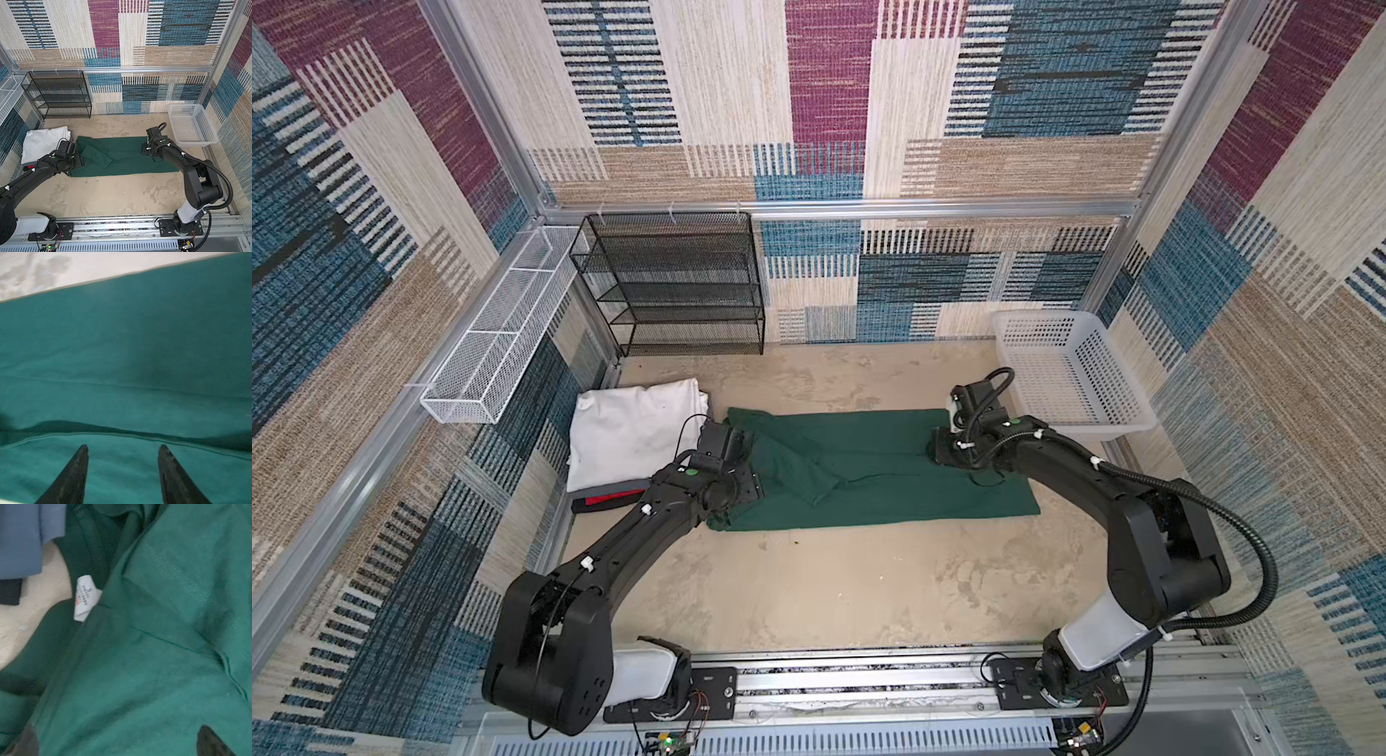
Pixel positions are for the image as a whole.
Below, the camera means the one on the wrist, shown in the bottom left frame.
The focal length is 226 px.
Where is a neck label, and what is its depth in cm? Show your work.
Pixel: (86, 597)
Edges: (75, 597), (99, 600)
Size in the image = sqrt((99 - 75)**2 + (600 - 597)**2) = 24 px
Real size ~ 1.6 cm
Depth = focal length * real size / size in the image = 226 * 1.6 / 24 = 15.1 cm
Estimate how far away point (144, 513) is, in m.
0.153
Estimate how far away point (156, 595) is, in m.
0.148
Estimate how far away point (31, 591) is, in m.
0.166
